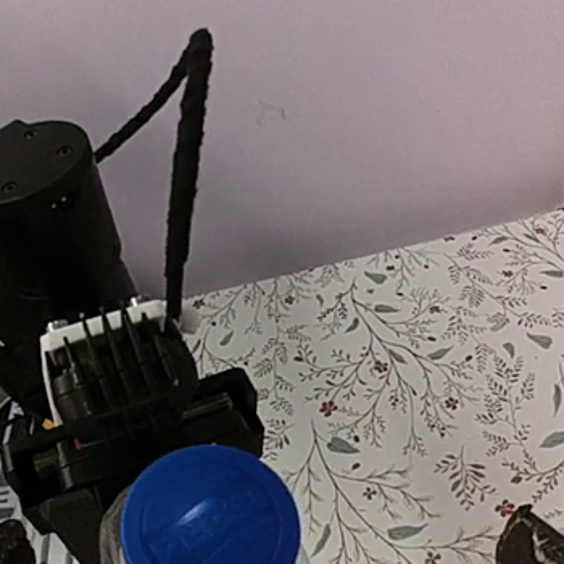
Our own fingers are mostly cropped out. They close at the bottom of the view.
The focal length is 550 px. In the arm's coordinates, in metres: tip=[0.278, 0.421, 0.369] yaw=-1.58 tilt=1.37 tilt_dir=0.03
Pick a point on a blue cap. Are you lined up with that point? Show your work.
Blue cap: at (211, 532)
Going straight down, the gripper lands at: (266, 552)
Gap right in the picture ≈ -0.005 m
Gap up in the picture ≈ -0.004 m
Picture right, in the arm's axes = (cos(yaw), sin(yaw)) = (cos(-1.58), sin(-1.58)) = (-0.009, -1.000)
Picture up, in the arm's axes = (-sin(yaw), cos(yaw)) = (1.000, -0.009)
Move = gap right * picture right + gap up * picture up = -0.005 * (-0.009, -1.000) + (-0.004) * (1.000, -0.009) = (-0.004, 0.005) m
Target = tip + move = (0.278, 0.421) + (-0.004, 0.005) = (0.274, 0.426) m
Length of the move = sqrt((-0.004)^2 + 0.005^2) = 0.006 m
Lined up (within 0.02 m)? 0.006 < 0.02, so yes
